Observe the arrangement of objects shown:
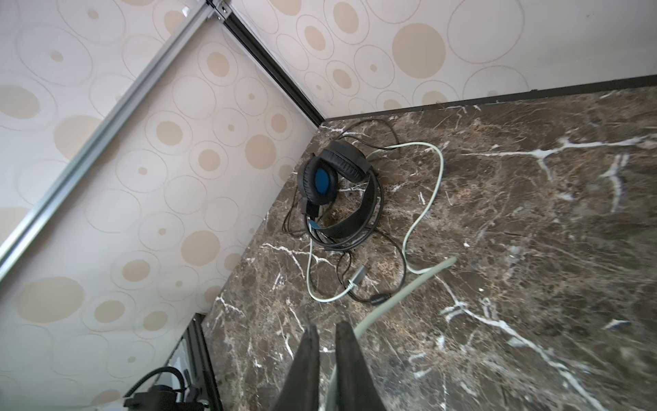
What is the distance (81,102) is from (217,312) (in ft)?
1.85

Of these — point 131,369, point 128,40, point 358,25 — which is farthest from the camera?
point 131,369

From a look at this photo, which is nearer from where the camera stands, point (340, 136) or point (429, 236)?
point (429, 236)

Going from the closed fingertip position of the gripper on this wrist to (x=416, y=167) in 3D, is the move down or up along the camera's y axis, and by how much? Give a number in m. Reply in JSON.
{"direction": "up", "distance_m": 0.113}

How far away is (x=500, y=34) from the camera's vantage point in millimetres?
346

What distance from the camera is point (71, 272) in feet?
1.78

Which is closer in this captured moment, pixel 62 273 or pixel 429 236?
pixel 429 236

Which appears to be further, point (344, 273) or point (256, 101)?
point (256, 101)

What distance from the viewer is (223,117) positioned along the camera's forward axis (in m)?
0.68

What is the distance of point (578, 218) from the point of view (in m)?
0.25

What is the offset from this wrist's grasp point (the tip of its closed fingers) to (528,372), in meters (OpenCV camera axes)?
(0.195, 0.104, 0.129)

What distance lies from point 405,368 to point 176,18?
837mm

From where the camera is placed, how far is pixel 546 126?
31.9cm

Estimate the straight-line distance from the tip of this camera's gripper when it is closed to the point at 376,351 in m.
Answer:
0.28

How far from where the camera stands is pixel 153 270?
639 mm

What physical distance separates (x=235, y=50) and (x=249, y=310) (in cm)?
66.6

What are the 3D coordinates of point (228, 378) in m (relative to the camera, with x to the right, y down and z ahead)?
(-0.214, 0.352, 0.492)

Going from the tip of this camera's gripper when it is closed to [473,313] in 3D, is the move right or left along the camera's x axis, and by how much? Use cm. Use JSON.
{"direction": "right", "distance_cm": 17.3}

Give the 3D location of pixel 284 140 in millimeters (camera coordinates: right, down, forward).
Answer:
(-152, -203, 801)

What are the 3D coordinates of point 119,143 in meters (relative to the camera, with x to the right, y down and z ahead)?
(-0.502, -0.134, 0.552)

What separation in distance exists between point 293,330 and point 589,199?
46.2 centimetres

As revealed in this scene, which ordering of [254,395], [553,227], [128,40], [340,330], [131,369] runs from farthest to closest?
1. [131,369]
2. [128,40]
3. [254,395]
4. [553,227]
5. [340,330]

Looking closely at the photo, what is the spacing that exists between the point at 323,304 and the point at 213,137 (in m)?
0.54

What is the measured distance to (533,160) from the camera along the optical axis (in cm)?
30.8

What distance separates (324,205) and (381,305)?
279mm

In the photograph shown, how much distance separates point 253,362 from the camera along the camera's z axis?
0.47 meters

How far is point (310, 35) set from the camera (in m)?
0.55
